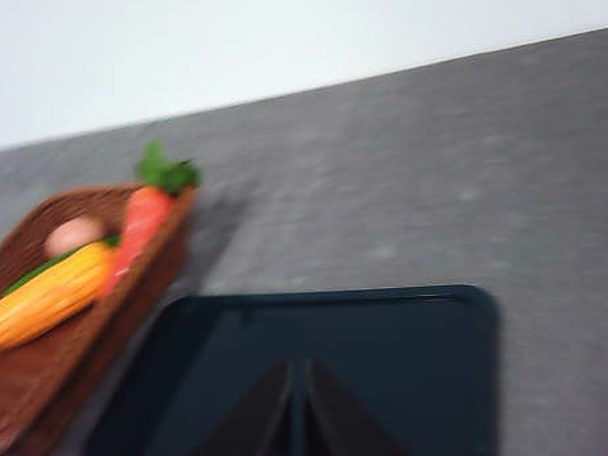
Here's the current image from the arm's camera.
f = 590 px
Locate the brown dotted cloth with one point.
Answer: I can't see the brown dotted cloth here.
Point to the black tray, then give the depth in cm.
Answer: (390, 366), 37.5 cm
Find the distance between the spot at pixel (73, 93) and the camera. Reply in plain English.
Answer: The picture puts the spot at pixel (73, 93) at a depth of 87.7 cm.
